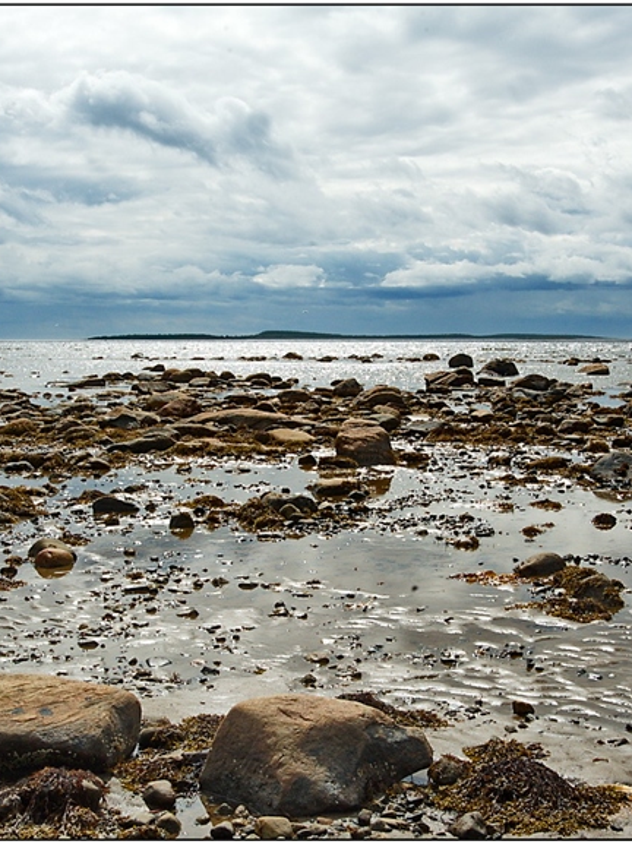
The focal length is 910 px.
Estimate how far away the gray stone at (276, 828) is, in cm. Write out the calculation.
Opposite edges: (255, 827), (292, 827)
Actual size ≈ 24.3 cm
Size in pixels = 292 − 255 = 37 px
Distance from the camera = focal length × actual size / size in pixels = 910 × 24.3 / 37 = 597.6 cm
